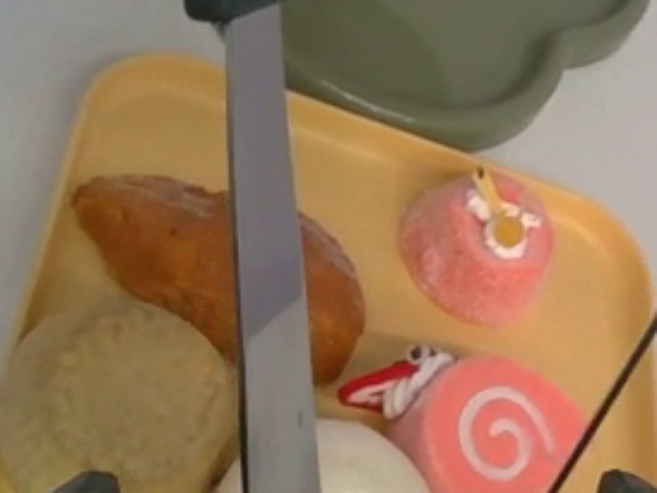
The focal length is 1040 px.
Operator: Between the point at x=131, y=410 and the point at x=10, y=422, what's the distance? I need it in cm. Number only.
Robot: 3.0
Operator: So how far away from us is the point at x=49, y=417 in this picture? I need it in cm. Number only.
Robot: 25.9
Operator: What's the distance between the point at x=302, y=145 and the point at x=49, y=417? I need it in cm. Number only.
Robot: 16.2
Operator: What is the true 3D distance from the point at x=465, y=458 to the point at x=403, y=246? I need it in cm. Number only.
Robot: 10.0
Operator: Please report the distance between the lens and the point at x=131, y=410. I need it in cm. Number only.
Robot: 26.8
Operator: Estimate the distance from the camera to the point at x=549, y=51. I need it in cm. Number only.
Robot: 45.1
